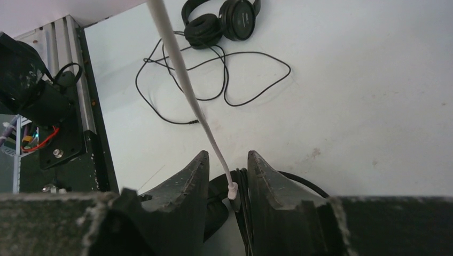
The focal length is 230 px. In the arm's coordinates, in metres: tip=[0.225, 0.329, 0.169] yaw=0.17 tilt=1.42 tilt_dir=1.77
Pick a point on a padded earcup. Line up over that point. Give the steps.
Padded earcup: pixel (202, 31)
Where the gripper would land: (249, 207)
Gap right in the image ≈ -0.063 m
Gap up in the image ≈ 0.279 m
Image right, in the arm's axes = (cos(yaw), sin(yaw)) = (cos(0.17), sin(0.17)) = (0.986, 0.169)
Image up, in the arm's axes = (-sin(yaw), cos(yaw)) = (-0.169, 0.986)
Move = gap right * image right + gap up * image up = -0.063 * (0.986, 0.169) + 0.279 * (-0.169, 0.986) = (-0.109, 0.264) m
New position = tip + move = (0.225, 0.329) + (-0.109, 0.264) = (0.116, 0.593) m
Length of the move = sqrt((-0.109)^2 + 0.264^2) = 0.286 m
Lined up before moving (within 0.02 m)? 0.286 >= 0.02, so no
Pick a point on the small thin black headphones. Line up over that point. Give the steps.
Small thin black headphones: pixel (233, 25)
Where the gripper would land: (249, 207)
Gap right in the image ≈ -0.008 m
Gap up in the image ≈ 0.281 m
Image right, in the arm's axes = (cos(yaw), sin(yaw)) = (cos(0.17), sin(0.17)) = (0.986, 0.169)
Image up, in the arm's axes = (-sin(yaw), cos(yaw)) = (-0.169, 0.986)
Move = gap right * image right + gap up * image up = -0.008 * (0.986, 0.169) + 0.281 * (-0.169, 0.986) = (-0.055, 0.276) m
New position = tip + move = (0.225, 0.329) + (-0.055, 0.276) = (0.170, 0.605) m
Length of the move = sqrt((-0.055)^2 + 0.276^2) = 0.281 m
Lined up before moving (within 0.02 m)? 0.281 >= 0.02, so no
